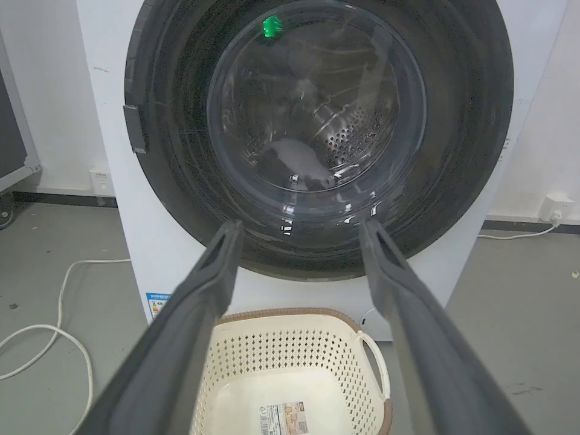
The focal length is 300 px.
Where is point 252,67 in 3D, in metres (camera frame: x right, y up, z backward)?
(-0.051, 0.206, -0.402)

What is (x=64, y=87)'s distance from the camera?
0.942 m

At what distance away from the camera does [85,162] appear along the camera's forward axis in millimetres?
1073

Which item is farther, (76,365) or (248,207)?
(76,365)

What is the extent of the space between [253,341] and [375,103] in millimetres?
470

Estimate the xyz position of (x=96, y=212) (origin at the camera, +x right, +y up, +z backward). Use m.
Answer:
(-0.716, 0.018, -1.115)

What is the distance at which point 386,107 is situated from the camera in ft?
1.380

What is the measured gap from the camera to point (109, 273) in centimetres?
83.8

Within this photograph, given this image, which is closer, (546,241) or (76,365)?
(76,365)

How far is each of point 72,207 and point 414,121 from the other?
1.245 metres

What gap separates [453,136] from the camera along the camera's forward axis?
1.232ft

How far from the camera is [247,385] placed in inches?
22.80

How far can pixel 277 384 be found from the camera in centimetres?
58.2

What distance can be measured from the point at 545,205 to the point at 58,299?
1.624 meters

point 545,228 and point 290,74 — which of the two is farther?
point 545,228

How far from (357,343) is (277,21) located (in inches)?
20.10

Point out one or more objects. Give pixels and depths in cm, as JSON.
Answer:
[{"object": "door", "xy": [315, 120], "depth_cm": 45.0}]

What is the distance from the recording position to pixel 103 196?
1126 mm
